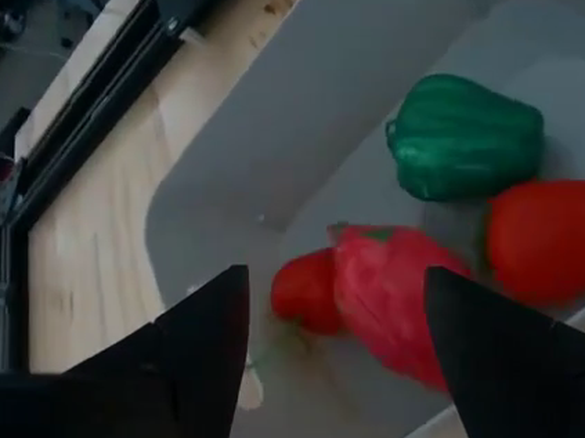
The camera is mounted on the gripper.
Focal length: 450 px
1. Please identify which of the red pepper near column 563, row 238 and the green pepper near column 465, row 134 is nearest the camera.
the red pepper
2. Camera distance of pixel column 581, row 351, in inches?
2.5 inches, roughly.
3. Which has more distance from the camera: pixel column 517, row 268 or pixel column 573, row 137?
It would be pixel column 573, row 137.
